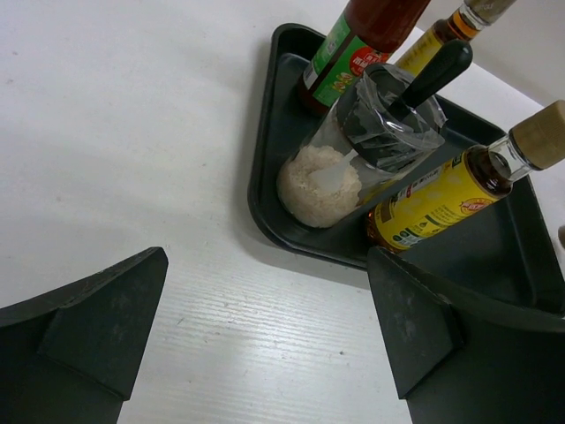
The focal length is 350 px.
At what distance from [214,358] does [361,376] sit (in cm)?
10.4

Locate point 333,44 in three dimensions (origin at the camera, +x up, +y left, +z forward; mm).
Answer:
(138, -46, 274)

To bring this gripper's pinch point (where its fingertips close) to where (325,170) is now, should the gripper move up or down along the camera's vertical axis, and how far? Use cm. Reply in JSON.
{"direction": "up", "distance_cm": 4.6}

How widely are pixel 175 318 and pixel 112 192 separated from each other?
0.286 feet

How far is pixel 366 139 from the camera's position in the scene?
7.28 inches

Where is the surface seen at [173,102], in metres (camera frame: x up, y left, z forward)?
(0.087, 0.078, 0.261)

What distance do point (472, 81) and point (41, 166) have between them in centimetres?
56.2

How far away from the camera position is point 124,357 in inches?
4.38

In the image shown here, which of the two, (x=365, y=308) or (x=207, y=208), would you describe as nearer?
(x=207, y=208)

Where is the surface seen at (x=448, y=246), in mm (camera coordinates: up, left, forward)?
(-29, -164, 327)

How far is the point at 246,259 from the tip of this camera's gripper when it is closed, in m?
0.09

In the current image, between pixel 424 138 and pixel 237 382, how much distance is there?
17.2cm

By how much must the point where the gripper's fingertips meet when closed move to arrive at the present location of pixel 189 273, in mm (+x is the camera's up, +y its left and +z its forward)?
(-18, 49, 63)

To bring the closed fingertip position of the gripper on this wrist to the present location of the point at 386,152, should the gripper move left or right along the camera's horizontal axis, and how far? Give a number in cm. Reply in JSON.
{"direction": "right", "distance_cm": 6.4}

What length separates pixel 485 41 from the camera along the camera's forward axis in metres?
0.54

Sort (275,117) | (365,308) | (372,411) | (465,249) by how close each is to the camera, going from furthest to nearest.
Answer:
(465,249) → (275,117) → (365,308) → (372,411)

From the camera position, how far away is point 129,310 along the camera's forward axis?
11.6 centimetres

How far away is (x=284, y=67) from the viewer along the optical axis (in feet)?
1.10

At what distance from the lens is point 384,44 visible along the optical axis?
0.25 metres

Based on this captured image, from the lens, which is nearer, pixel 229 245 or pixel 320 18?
pixel 229 245

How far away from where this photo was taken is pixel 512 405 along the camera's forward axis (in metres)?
0.06

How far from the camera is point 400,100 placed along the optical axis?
18.7 cm

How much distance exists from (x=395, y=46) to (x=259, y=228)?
0.17m

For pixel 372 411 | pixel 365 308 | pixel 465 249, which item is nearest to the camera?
pixel 372 411

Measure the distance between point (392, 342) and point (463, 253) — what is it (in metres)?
0.26

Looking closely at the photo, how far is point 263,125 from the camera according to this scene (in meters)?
0.26

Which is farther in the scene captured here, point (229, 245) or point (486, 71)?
point (486, 71)
